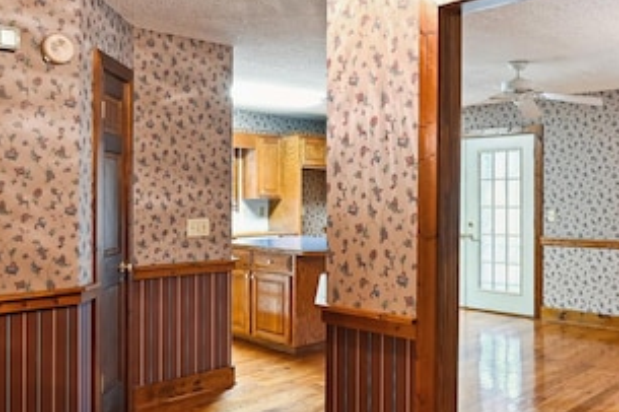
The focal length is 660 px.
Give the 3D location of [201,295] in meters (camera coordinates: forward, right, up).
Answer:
(4.68, -0.72, -0.62)

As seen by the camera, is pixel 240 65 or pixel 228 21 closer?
pixel 228 21

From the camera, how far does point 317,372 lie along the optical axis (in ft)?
16.5

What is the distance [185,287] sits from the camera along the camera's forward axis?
4.60 meters

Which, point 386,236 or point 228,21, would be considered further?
point 228,21

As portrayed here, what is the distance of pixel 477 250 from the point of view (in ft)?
24.8

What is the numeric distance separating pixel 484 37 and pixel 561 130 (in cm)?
265

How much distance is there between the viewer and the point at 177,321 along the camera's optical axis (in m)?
4.55

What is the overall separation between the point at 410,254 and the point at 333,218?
0.46 m

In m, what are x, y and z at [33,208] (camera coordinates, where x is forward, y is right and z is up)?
(3.27, -1.27, -0.01)

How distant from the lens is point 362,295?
2.63 meters

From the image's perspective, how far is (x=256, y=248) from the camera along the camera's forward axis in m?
5.86

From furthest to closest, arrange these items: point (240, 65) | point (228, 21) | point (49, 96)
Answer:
point (240, 65), point (228, 21), point (49, 96)

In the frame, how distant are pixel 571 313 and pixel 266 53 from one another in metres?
4.07

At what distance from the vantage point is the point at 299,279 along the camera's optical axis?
545 centimetres

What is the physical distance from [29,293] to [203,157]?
5.46 feet

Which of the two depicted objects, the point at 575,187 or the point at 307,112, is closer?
the point at 575,187

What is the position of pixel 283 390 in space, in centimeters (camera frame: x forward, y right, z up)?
(462, -17, -128)

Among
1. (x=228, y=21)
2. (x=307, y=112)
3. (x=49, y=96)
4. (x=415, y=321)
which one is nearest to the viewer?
(x=415, y=321)

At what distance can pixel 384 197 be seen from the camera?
255 cm

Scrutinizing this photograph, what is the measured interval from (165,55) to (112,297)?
5.22ft

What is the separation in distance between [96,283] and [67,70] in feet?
3.67

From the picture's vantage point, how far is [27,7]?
3.29 meters
